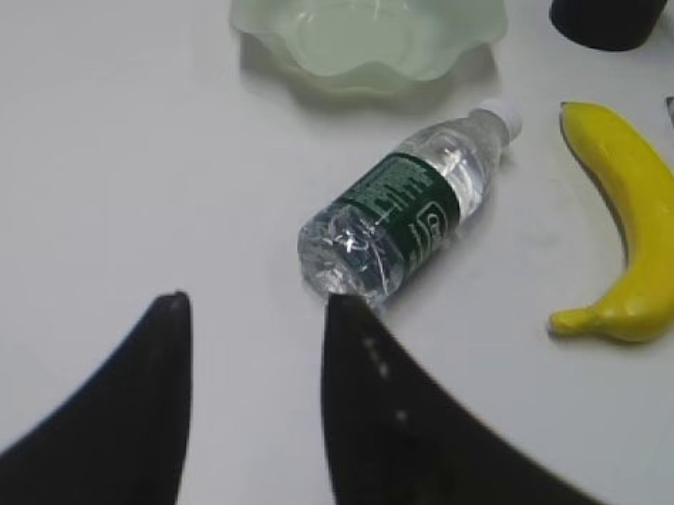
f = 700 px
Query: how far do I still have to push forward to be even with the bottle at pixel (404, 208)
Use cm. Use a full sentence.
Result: The approach-axis offset between the TCP and the bottle at pixel (404, 208) is 23.9 cm.
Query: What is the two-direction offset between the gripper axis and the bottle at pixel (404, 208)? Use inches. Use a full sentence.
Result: To center the bottle at pixel (404, 208) on the tool axis, the gripper moves 3.3 in right and 3.3 in down.
